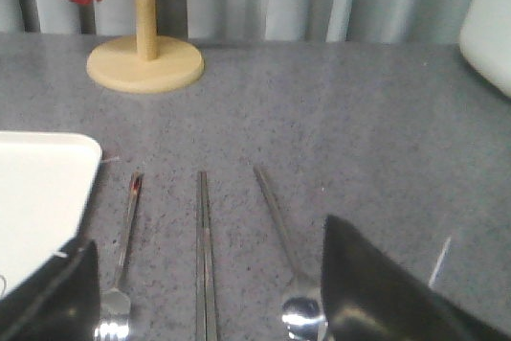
To find the spoon at 288,255 in the image after spotting the chopsticks at 205,275, should I look right or left?
Answer:
right
Which way, left or right in the image, would the spoon at 288,255 be shoved if the chopsticks at 205,275 were pushed straight into it?
Answer:
right
If the fork at 116,306 were pushed a little toward the left edge of the frame, would it get farther from the centre?
Answer:
yes
